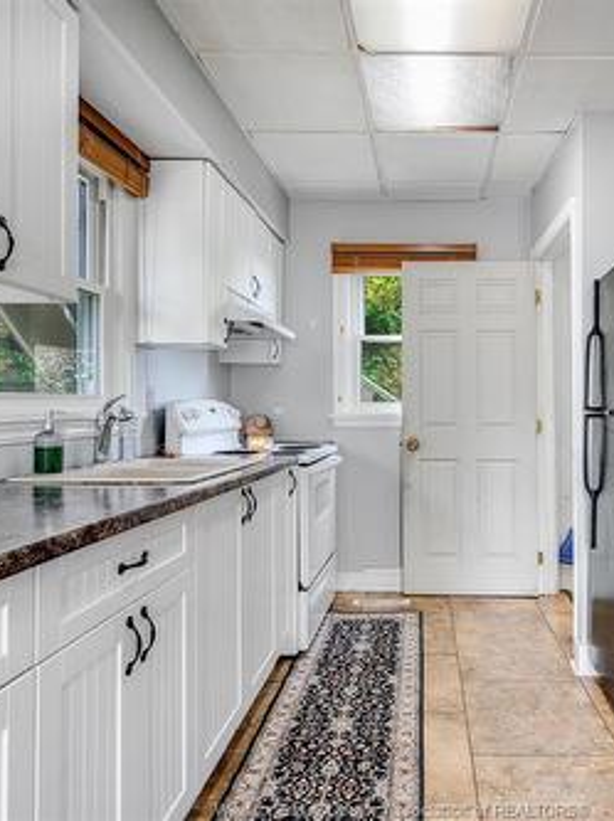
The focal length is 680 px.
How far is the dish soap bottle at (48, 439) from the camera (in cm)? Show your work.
Edge pixels: (49, 411), (48, 474)
Actual size ≈ 18.4 cm
Size in the image = √((49 − 48)² + (474 − 411)²) = 63 px
Distance from the camera = focal length × actual size / size in the image = 680 × 18.4 / 63 = 198.6 cm
